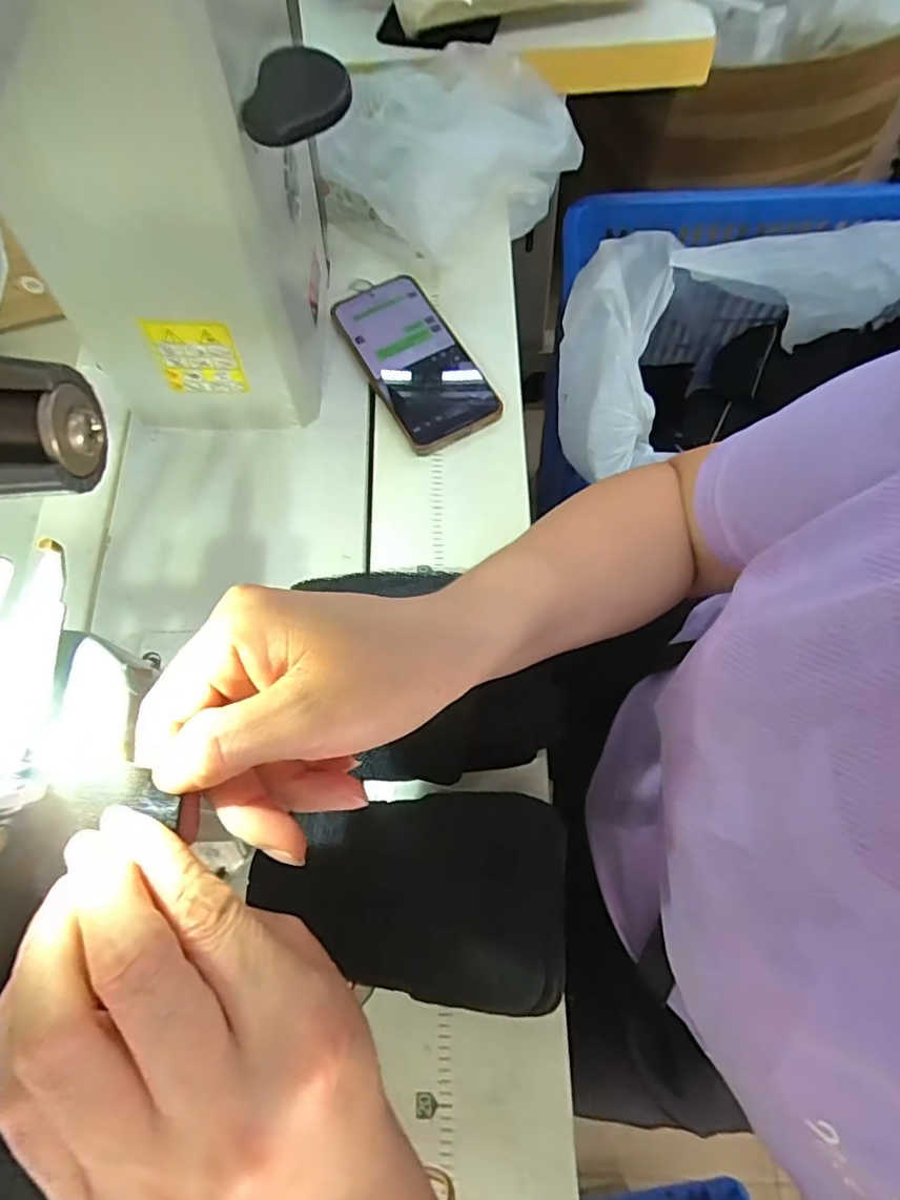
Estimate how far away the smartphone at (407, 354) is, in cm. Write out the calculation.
Edge pixels: (367, 288), (466, 436)
True size across the line of sight ≈ 13.9 cm
Apparent size = √((466 - 367)² + (436 - 288)²) = 178 px
Focal length ≈ 590 px
Depth = focal length × true size / apparent size = 590 × 13.9 / 178 = 46.1 cm
